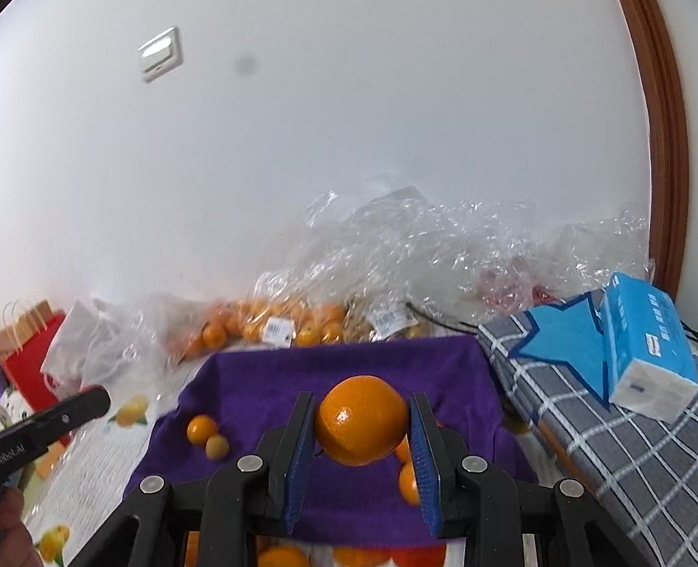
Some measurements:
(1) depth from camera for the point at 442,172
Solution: I'd estimate 439 millimetres.
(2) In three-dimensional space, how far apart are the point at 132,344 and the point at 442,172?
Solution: Roughly 498 millimetres in a straight line.
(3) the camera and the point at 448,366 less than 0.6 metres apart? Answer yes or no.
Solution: yes
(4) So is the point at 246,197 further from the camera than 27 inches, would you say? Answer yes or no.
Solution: no
